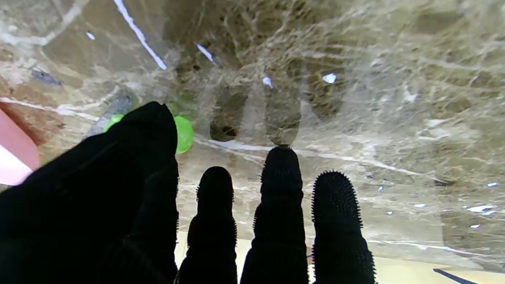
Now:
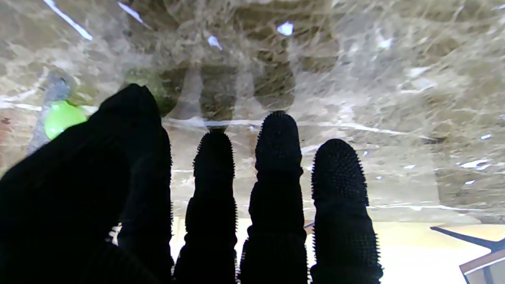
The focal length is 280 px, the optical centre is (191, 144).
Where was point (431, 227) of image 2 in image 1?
[434, 269]
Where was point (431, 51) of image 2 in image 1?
[448, 108]
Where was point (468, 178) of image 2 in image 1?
[473, 222]
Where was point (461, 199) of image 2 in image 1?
[466, 242]
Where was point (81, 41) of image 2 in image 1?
[156, 69]
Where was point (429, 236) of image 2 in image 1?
[432, 278]
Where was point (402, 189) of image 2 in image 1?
[410, 226]
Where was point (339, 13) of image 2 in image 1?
[376, 71]
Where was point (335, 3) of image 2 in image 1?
[374, 63]
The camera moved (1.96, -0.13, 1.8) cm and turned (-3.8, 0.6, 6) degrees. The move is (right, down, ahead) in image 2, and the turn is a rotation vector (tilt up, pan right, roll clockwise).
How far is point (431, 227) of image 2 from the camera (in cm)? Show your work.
In image 1: (434, 269)
Lens distortion: small
Without the rotation = (434, 269) rotated by (3.8, -0.6, -6) degrees = (434, 222)
Parallax in y = 222 − 227 = -5 px, too small to triangulate
Depth by eye ≈ 33.7 cm
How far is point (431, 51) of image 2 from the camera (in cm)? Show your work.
In image 1: (448, 108)
Lens distortion: small
Without the rotation = (448, 108) rotated by (3.8, -0.6, -6) degrees = (440, 63)
Parallax in y = 63 − 51 = 12 px
Pixels from centre = 63 − 144 = -81 px
Depth = (focal length × move down − pixels from centre × move ahead) ÷ parallax = (280 × (-0.13) − (-81) × 1.8) ÷ 12 = (-36.4 − (-145.8)) ÷ 12 = 109.4 ÷ 12 = 9.1 cm
